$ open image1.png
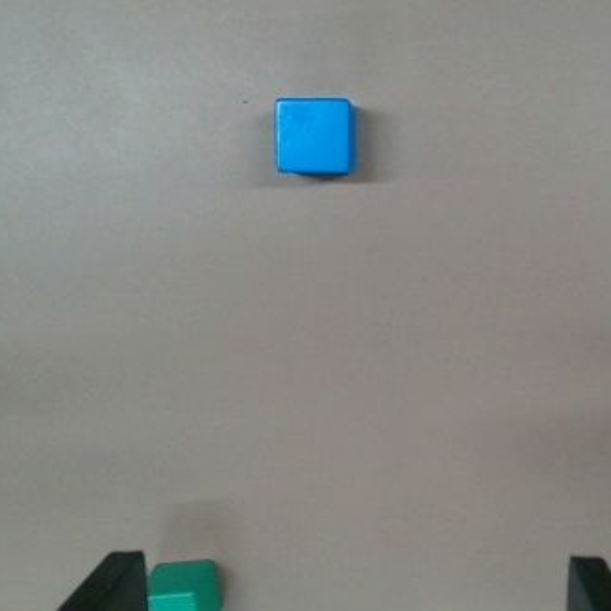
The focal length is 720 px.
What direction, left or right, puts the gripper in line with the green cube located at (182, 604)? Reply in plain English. Relative to the end effector, the green cube located at (182, 604) falls on the left.
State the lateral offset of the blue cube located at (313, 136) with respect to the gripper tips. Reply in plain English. Centering the tool tip on the blue cube located at (313, 136) calls for a sideways translation of 0.052 m to the left.
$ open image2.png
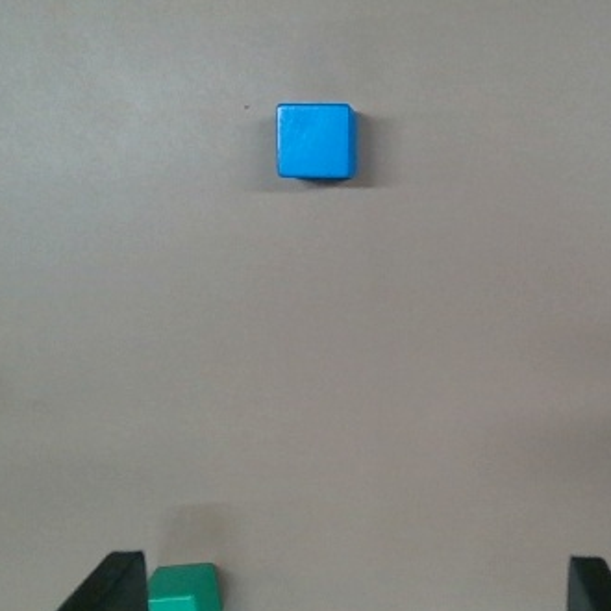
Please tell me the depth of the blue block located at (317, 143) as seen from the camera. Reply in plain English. The camera sees the blue block located at (317, 143) at a depth of 0.483 m.
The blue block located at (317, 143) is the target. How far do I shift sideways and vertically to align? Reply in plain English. Relative to where the gripper currently aims, the blue block located at (317, 143) lies 0.050 m to the left and 0.137 m up.
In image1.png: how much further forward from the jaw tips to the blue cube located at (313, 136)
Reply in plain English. The blue cube located at (313, 136) lies ahead of the gripper tips, along the gripper axis, by 0.335 m.
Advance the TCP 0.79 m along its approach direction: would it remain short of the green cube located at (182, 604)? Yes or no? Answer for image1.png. No
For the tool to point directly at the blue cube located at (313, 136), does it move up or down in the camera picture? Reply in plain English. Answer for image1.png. In image space, the end effector points at the blue cube located at (313, 136) after moving up.
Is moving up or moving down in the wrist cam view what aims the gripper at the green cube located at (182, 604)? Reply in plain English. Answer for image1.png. To face the green cube located at (182, 604) head-on, the arm should shift in its camera frame down.
